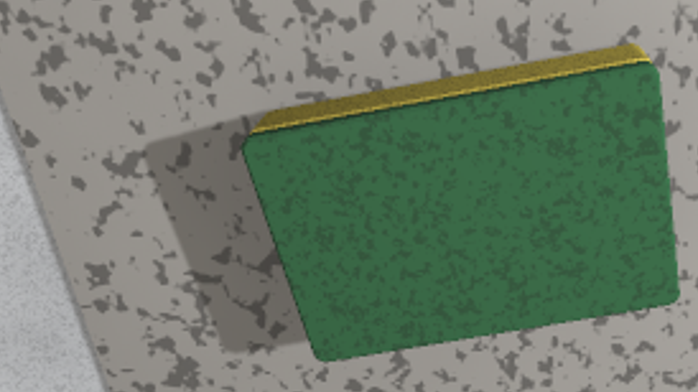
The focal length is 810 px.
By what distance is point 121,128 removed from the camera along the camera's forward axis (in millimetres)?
260

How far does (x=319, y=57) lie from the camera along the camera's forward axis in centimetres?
24.2

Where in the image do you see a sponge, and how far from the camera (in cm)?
[472, 202], 22.2 cm

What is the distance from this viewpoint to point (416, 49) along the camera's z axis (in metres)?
0.24

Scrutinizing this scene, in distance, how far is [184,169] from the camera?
0.26m

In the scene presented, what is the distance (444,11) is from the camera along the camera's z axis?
0.23 metres

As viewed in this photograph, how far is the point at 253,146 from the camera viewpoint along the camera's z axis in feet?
0.74

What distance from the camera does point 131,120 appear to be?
258 mm
